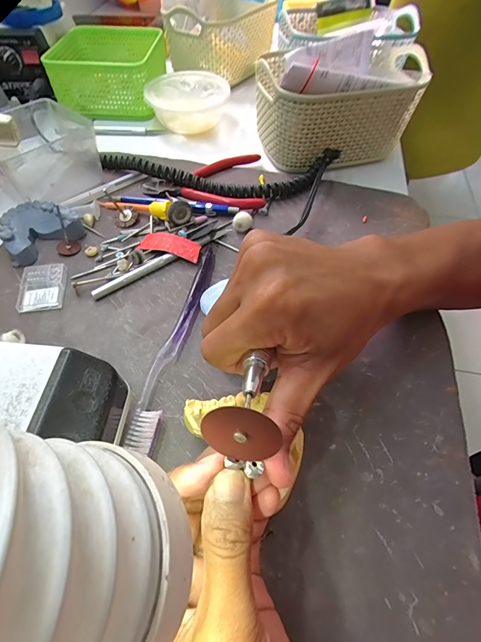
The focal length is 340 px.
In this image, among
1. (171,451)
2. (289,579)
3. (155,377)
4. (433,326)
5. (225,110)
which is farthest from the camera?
(225,110)

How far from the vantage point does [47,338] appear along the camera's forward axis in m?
0.26

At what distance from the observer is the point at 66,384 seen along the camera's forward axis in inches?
6.70

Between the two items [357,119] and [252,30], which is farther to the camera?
[252,30]

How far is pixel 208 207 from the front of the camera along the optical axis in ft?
1.12

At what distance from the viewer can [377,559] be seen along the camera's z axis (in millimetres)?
189

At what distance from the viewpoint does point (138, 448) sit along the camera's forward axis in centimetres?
20.7

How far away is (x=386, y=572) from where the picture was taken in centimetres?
18.6

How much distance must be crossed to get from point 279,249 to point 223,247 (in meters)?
0.16

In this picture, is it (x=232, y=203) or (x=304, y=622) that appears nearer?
(x=304, y=622)

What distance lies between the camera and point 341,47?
0.40m

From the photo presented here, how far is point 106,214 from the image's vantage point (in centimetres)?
34.4

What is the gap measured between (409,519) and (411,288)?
0.13 meters

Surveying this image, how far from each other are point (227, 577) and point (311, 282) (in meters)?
0.12

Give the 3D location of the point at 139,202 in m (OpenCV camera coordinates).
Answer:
(-0.103, -0.121, 0.349)

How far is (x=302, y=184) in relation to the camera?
0.37m

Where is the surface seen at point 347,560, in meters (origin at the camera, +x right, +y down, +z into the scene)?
(0.057, 0.130, 0.188)

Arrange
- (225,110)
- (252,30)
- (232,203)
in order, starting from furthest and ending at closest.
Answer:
(252,30)
(225,110)
(232,203)

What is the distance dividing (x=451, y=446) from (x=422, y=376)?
0.05 meters

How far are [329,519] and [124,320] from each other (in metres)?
0.20

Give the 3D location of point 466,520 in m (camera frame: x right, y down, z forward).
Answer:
(0.128, 0.113, 0.201)

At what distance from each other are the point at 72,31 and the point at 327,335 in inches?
22.70

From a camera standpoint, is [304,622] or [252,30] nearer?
[304,622]
